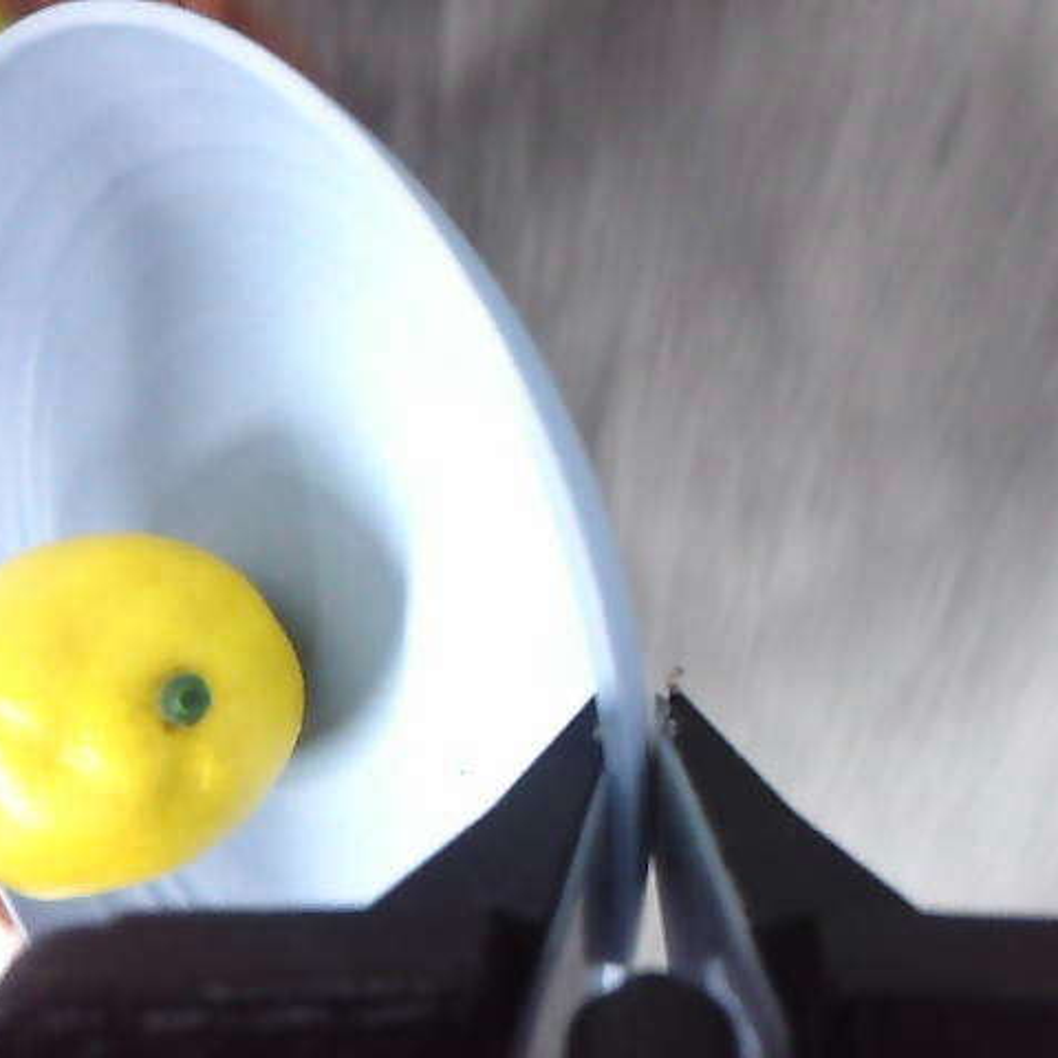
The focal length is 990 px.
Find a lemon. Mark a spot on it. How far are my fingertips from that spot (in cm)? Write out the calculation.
Where the fingertips would meet: at (644, 764), depth ≈ 12.3 cm
Lemon: at (113, 688), depth ≈ 14.9 cm
Forward = object depth − fingertip depth = 14.9 − 12.3 = 2.6 cm
Right of the fingertips ≈ -7.9 cm
Down from the fingertips ≈ -0.5 cm
Straight-line distance = √(forward² + right² + down²) = √(2.6² + (-7.9)² + (-0.5)²) = 8.3 cm
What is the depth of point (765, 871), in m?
0.09
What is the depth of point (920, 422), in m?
0.21
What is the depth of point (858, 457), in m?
0.22
